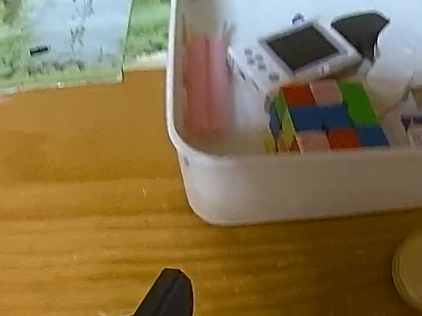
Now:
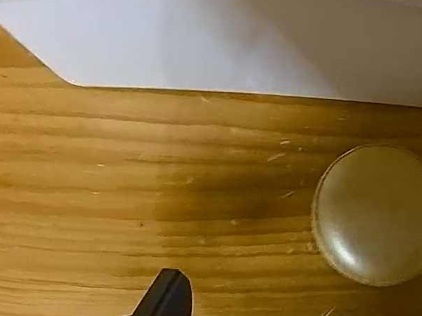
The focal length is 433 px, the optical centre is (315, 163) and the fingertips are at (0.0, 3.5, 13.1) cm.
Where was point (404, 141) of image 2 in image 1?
out of view
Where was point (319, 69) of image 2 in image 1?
[384, 196]
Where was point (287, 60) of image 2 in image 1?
[372, 193]
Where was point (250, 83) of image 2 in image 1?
[340, 210]
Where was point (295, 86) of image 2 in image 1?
[368, 207]
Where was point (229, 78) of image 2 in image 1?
[328, 209]
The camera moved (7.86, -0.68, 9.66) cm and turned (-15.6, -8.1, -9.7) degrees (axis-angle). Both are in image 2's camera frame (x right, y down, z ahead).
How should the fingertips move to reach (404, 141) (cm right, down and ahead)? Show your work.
In image 1: out of view, so can't triangulate
Depth by eye ≈ 18.2 cm
Right of the camera = (x − centre x) × depth ÷ focal length = (404 − 315) × 18.2 ÷ 433 = 3.7 cm
Down from the camera = (y − centre y) × depth ÷ focal length = (141 − 163) × 18.2 ÷ 433 = -0.9 cm
From the fingertips = (right, down, depth) − fingertips = (3.7, -0.9, 18.2) − (0.0, 3.5, 13.1) = (3.7, -4.4, 5.1) cm
Between the fingers? no
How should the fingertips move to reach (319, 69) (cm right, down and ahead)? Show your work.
In image 1: (384, 196)
Lens distortion: small
Without the rotation = (384, 196) rotated by (15.6, 8.1, 9.7) degrees = (453, 94)
Shift in x = 453 − 319 = 134 px
Pixels from centre = 453 − 315 = 138 px
Depth = (focal length × move right − pixels from centre × move ahead) ÷ shift = (433 × 7.86 − 138 × 9.66) ÷ 134 = (3403.38 − 1333.08) ÷ 134 = 2070.3 ÷ 134 = 15.5 cm
Right of the camera = (x − centre x) × depth ÷ focal length = (319 − 315) × 15.5 ÷ 433 = 0.1 cm
Down from the camera = (y − centre y) × depth ÷ focal length = (69 − 163) × 15.5 ÷ 433 = -3.4 cm
From the fingertips = (right, down, depth) − fingertips = (0.1, -3.4, 15.5) − (0.0, 3.5, 13.1) = (0.1, -6.9, 2.4) cm
Between the fingers? no
